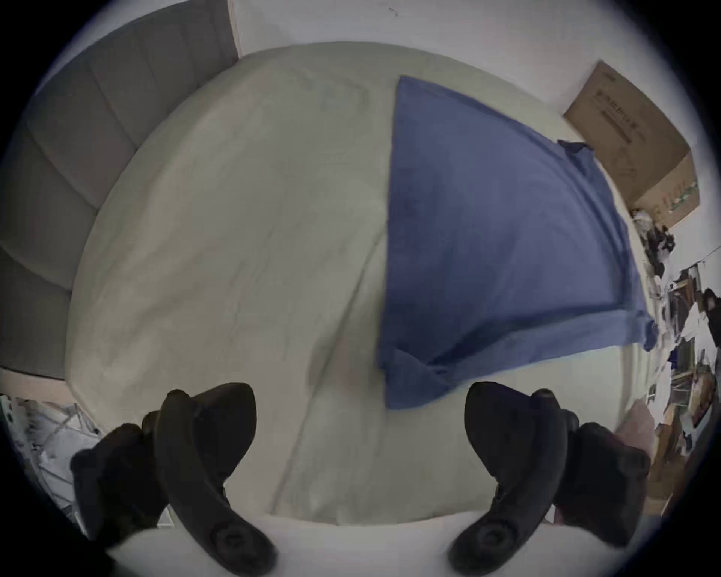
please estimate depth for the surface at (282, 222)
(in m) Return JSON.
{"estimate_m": 0.16}
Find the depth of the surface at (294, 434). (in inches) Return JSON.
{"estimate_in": 5}
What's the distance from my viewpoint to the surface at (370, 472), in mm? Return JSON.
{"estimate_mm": 114}
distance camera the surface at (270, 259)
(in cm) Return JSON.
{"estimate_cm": 15}
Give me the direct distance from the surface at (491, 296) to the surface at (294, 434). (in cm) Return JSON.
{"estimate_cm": 18}
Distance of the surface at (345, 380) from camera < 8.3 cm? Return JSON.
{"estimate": false}
